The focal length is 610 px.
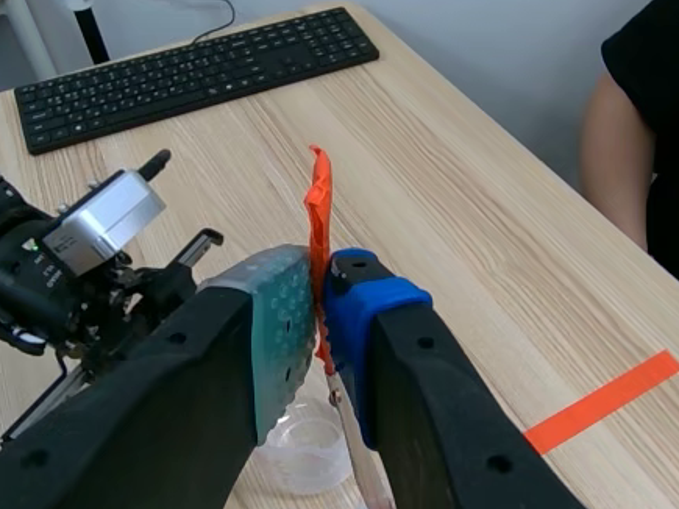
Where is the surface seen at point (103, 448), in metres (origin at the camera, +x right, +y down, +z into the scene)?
(-0.025, 0.021, 0.067)

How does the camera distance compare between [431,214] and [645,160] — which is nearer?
[431,214]

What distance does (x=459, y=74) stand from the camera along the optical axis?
91.7 cm

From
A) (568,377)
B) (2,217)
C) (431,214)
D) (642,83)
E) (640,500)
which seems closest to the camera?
(2,217)

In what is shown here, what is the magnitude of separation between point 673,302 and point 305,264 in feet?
1.592

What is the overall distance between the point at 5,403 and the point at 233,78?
1.409 feet

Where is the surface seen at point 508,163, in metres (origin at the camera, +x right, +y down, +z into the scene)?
(0.177, -0.096, 0.632)

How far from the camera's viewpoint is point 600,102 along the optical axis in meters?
0.710

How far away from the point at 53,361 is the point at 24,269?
203 mm

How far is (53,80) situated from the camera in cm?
73.3

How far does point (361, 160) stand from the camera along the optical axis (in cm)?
64.7

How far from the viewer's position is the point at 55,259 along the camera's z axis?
0.292m

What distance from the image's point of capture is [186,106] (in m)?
0.708

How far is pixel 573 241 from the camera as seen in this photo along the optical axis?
21.97 inches

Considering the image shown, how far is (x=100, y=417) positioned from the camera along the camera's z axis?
0.071m

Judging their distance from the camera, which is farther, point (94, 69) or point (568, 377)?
point (94, 69)

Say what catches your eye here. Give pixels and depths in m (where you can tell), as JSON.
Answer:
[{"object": "orange ribbon", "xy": [320, 220]}, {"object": "black keyboard", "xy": [199, 72], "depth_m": 0.741}]

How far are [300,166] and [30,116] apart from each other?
31.2cm
